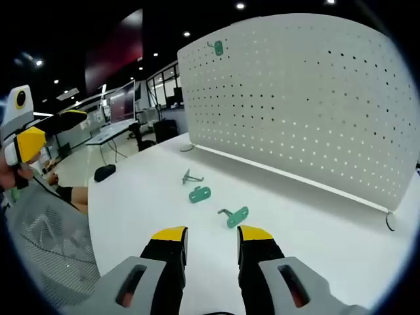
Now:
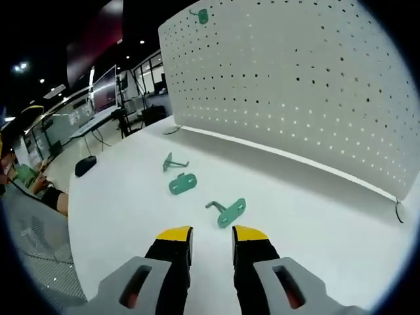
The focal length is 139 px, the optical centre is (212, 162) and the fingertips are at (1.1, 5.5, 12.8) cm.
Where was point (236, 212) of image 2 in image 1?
[241, 217]
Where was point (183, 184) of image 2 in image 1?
[200, 195]
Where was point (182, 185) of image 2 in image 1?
[198, 196]
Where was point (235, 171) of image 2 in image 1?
[242, 186]
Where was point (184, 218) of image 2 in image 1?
[199, 222]
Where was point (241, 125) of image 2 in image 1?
[248, 147]
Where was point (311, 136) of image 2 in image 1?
[309, 159]
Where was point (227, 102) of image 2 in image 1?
[237, 127]
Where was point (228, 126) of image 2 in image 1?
[237, 148]
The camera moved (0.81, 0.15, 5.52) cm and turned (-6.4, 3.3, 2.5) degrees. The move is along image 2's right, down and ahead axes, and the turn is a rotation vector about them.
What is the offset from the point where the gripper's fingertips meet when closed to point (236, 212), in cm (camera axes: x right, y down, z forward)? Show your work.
Same point in image 1: (241, 217)
Lens distortion: too large to triangulate
Estimated depth ≈ 15.6 cm
Right of the camera ≈ 2.9 cm
Down from the camera ≈ 6.0 cm
From the fingertips = (right, down, depth) − fingertips = (2.9, 6.0, 15.6) − (1.1, 5.5, 12.8) = (1.8, 0.5, 2.8) cm
Between the fingers? no
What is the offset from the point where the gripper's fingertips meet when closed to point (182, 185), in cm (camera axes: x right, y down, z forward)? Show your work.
Same point in image 1: (198, 196)
Lens distortion: too large to triangulate
Estimated depth ≈ 20.5 cm
Right of the camera ≈ -4.6 cm
Down from the camera ≈ 3.5 cm
From the fingertips = (right, down, depth) − fingertips = (-4.6, 3.5, 20.5) − (1.1, 5.5, 12.8) = (-5.7, -2.0, 7.7) cm
Between the fingers? no
